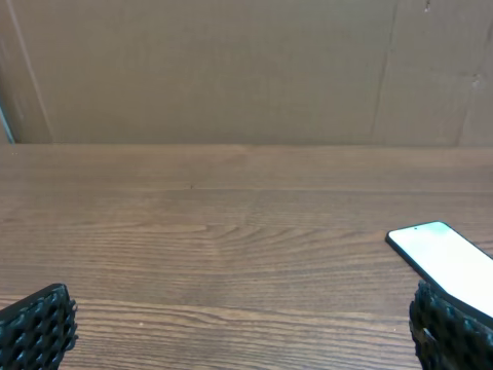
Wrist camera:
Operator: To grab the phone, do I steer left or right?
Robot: right
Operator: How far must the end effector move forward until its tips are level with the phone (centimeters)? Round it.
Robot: 19 cm
